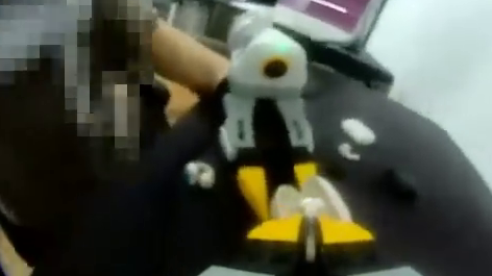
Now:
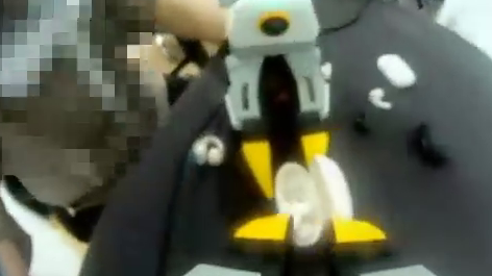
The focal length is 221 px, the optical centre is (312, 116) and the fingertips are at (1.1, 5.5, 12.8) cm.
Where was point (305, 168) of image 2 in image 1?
[300, 191]
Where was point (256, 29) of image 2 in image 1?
[260, 70]
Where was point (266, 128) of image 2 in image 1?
[260, 158]
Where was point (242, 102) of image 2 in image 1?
[237, 133]
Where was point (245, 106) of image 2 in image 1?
[240, 137]
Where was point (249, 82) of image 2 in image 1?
[245, 118]
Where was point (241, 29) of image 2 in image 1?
[247, 68]
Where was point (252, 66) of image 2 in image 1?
[247, 105]
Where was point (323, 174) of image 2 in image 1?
[324, 189]
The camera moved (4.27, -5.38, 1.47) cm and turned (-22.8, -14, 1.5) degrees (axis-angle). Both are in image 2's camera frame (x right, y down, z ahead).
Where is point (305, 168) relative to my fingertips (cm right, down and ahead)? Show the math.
Same point in image 1: (300, 191)
Lens distortion: small
Corrected for the turn = (300, 191) rotated by (22.8, 14, -1.5) degrees = (355, 100)
Disparity in y = 100 - 168 = -68 px
Pixels from centre = 100 - 116 = -16 px
Depth = (focal length * move down - pixels from centre * move ahead) / disparity = (221 * (-5.38) - (-16) * 1.47) / (-68) = (-1188.98 - (-23.52)) / (-68) = -1165.46 / (-68) = 17.1 cm
Right of the camera = (x - centre x) * depth / focal length = (305 - 312) * 17.1 / 221 = -0.5 cm
Down from the camera = (y - centre y) * depth / focal length = (168 - 116) * 17.1 / 221 = 4.0 cm
From the fingertips = (right, down, depth) - fingertips = (-0.5, 4.0, 17.1) - (1.1, 5.5, 12.8) = (-1.6, -1.5, 4.3) cm
Would the fingertips close on that exact spot? no
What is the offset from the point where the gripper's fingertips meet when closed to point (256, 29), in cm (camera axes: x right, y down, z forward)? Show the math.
Same point in image 1: (260, 70)
Lens distortion: small
Corrected for the turn = (260, 70) rotated by (22.8, 14, -1.5) degrees = (309, -32)
Disparity in y = -32 - 29 = -61 px
Pixels from centre = -32 - 116 = -148 px
Depth = (focal length * move down - pixels from centre * move ahead) / disparity = (221 * (-5.38) - (-148) * 1.47) / (-61) = (-1188.98 - (-217.56)) / (-61) = -971.42 / (-61) = 15.9 cm
Right of the camera ~ -4.3 cm
Down from the camera ~ -6.7 cm
From the fingertips = (right, down, depth) - fingertips = (-4.3, -6.7, 15.9) - (1.1, 5.5, 12.8) = (-5.4, -12.2, 3.1) cm
Would the fingertips close on that exact spot? no
